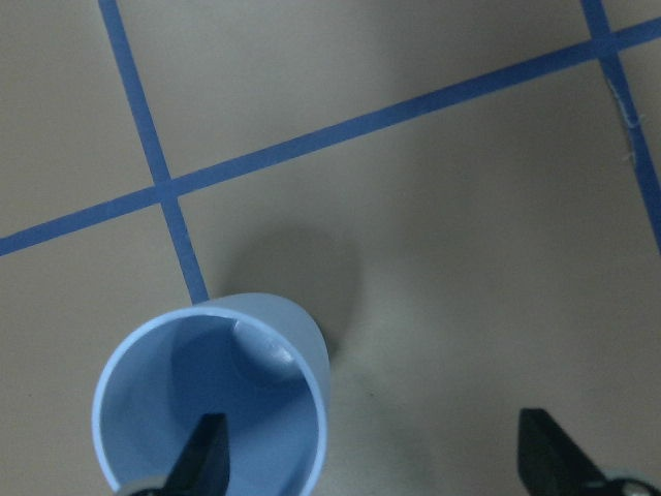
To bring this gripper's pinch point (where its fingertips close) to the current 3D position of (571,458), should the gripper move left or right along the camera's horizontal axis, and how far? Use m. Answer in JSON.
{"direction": "right", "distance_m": 0.045}

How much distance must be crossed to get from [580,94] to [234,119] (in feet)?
0.582

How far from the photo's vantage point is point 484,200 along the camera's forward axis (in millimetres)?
246

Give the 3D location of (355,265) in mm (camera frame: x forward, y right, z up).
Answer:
(253, 12, -8)

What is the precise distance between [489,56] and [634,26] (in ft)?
0.238

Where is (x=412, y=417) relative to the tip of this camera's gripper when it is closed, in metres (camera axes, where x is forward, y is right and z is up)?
(0.094, 0.030, -0.032)

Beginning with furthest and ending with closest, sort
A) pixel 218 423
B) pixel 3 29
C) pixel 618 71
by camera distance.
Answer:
1. pixel 3 29
2. pixel 618 71
3. pixel 218 423

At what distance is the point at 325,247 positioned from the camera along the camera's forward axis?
0.254 metres

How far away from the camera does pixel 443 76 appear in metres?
0.245

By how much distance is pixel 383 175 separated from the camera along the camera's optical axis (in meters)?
0.250

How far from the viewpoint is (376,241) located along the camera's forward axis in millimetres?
252

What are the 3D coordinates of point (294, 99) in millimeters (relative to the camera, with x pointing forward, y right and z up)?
(252, -20, 79)

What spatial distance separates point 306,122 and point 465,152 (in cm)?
8.4

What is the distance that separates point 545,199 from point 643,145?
55 mm

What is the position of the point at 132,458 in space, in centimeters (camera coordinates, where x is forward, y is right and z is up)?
(17.1, -7.2, -7.4)

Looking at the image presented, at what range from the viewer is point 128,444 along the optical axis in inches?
6.77

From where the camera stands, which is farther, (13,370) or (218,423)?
(13,370)

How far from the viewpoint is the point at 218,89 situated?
25.5 centimetres

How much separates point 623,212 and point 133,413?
243mm

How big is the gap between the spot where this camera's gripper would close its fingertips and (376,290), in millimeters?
100

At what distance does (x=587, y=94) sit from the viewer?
24.0 cm

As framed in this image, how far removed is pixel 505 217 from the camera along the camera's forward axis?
246mm

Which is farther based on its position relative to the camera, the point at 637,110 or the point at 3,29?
the point at 3,29

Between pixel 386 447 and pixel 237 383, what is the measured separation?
8.7 centimetres

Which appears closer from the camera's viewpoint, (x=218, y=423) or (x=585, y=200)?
(x=218, y=423)

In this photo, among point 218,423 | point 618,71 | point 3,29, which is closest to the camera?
point 218,423

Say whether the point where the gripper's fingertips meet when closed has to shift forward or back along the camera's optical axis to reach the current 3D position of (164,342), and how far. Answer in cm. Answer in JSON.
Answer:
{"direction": "forward", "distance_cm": 3.4}
